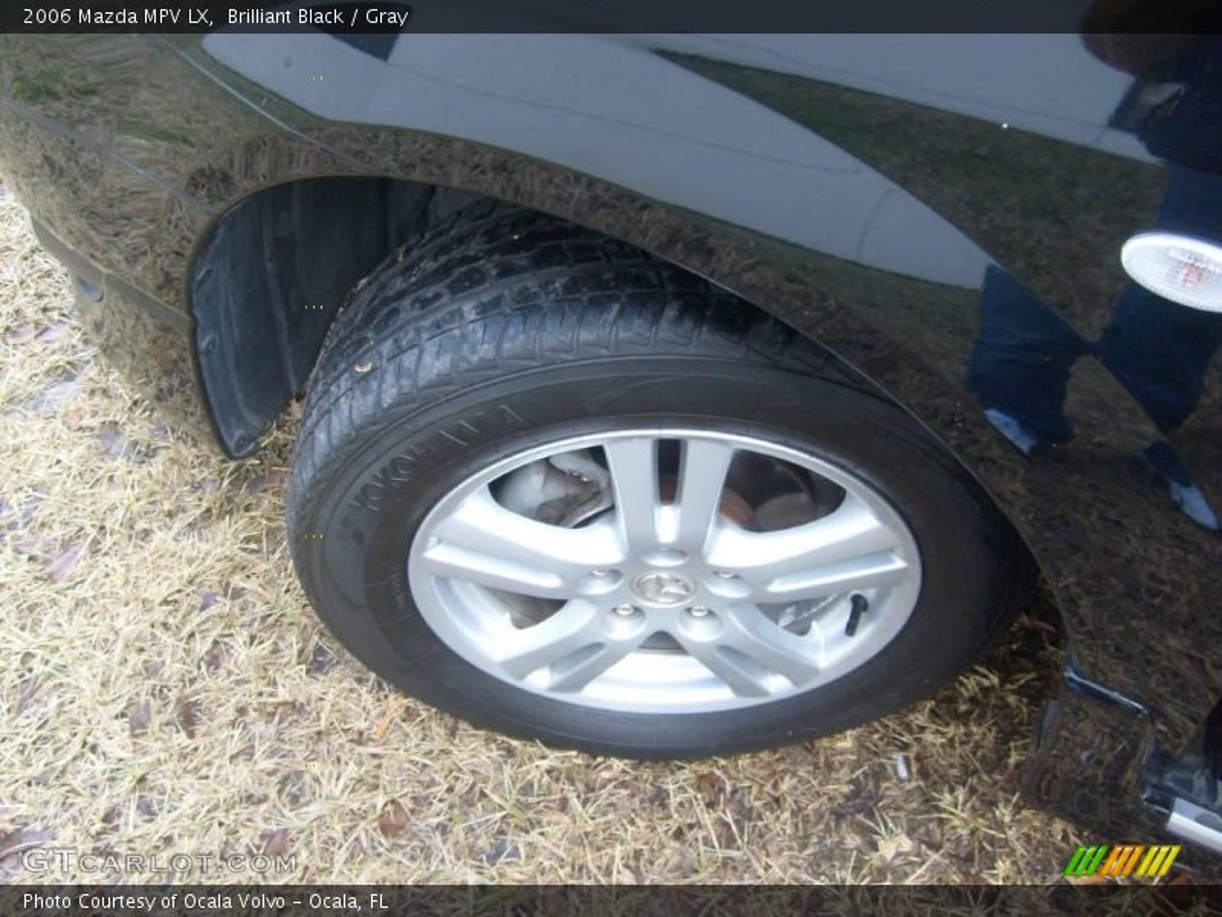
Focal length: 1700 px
The physical length of the car wheel seen at (625, 506) comes to roughly 0.6 m.
The overall length of the black tire seen at (588, 367) works out to 0.6 m.
